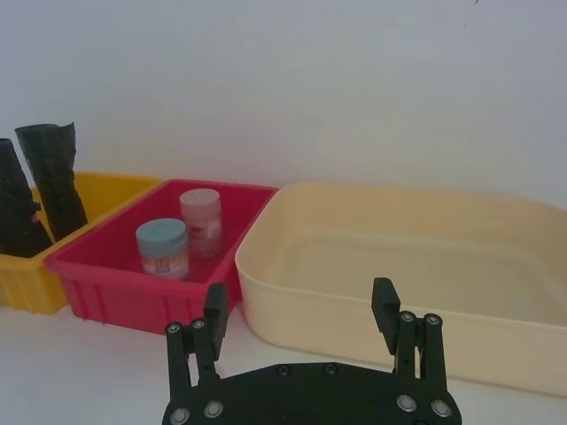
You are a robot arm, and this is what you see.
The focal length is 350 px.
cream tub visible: 1
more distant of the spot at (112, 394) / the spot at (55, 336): the spot at (55, 336)
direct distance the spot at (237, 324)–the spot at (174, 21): 41 centimetres
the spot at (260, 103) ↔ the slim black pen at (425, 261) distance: no slim black pen in view
